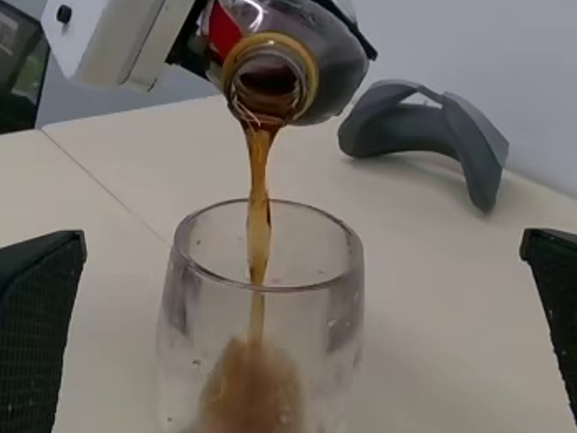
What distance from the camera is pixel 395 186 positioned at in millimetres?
639

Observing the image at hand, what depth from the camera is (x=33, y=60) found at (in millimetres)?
925

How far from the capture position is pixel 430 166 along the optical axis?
0.69m

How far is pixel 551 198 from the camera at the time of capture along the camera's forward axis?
650mm

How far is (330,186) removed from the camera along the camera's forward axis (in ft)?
2.05

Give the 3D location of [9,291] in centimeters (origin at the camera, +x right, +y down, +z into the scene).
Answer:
(-3.1, 0.8, 7.2)

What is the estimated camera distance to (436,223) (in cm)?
58.0

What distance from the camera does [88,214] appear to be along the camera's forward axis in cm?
53.8

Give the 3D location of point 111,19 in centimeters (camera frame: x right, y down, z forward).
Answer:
(-5.0, -5.6, 18.4)

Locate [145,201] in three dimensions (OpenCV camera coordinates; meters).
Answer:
(-0.123, -0.013, 0.565)

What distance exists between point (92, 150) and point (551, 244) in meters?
0.60

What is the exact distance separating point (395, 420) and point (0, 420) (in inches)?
12.85

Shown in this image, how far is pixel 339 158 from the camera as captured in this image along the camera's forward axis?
682 mm

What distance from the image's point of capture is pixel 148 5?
18.6cm
